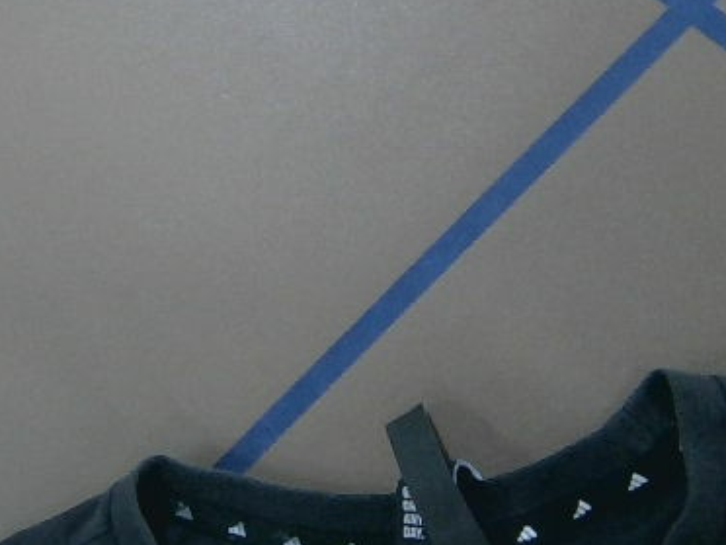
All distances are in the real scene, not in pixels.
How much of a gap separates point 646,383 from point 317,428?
0.364 ft

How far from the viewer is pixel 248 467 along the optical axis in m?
0.329

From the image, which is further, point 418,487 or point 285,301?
point 285,301

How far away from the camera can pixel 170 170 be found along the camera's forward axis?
0.354 m

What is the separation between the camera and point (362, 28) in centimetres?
34.7

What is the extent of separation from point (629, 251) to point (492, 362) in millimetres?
59

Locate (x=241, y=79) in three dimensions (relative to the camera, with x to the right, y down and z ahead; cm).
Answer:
(-4.9, -7.7, 35.5)

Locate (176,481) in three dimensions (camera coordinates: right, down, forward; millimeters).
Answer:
(-68, 76, 329)

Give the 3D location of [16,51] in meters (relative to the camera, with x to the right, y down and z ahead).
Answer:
(-0.152, -0.097, 0.380)

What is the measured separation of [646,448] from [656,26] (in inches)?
5.67

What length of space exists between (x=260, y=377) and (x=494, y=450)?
0.086m

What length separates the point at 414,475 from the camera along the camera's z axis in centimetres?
31.2

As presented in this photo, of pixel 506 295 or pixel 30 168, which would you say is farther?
pixel 30 168

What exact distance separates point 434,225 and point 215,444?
0.370 feet

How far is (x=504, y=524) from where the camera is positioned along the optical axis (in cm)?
30.6

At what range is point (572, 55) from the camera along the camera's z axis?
1.079ft

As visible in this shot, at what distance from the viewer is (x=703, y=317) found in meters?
0.307

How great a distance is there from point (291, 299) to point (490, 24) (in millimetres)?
126

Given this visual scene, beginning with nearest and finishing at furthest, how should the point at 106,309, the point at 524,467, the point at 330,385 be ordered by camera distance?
the point at 524,467 → the point at 330,385 → the point at 106,309

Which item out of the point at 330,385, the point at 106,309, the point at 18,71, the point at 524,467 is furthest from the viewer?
the point at 18,71

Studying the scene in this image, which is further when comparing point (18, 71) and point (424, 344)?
point (18, 71)

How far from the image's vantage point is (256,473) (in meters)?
0.328

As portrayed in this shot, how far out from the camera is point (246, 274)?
0.341 metres
